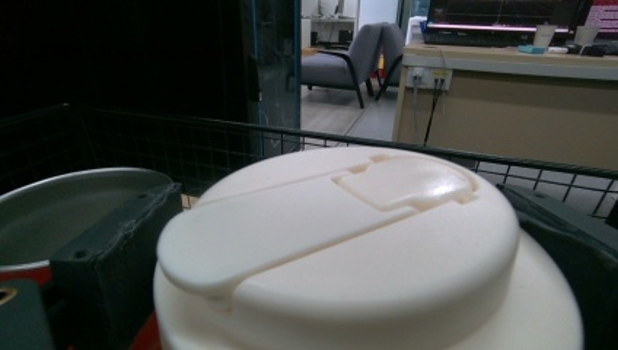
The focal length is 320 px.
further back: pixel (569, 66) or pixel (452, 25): Pixel (452, 25)
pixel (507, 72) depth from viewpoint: 116.7cm
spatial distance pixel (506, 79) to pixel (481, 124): 18.8cm
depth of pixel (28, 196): 16.1cm
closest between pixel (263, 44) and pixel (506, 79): Pixel (506, 79)
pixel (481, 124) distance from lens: 128.4cm
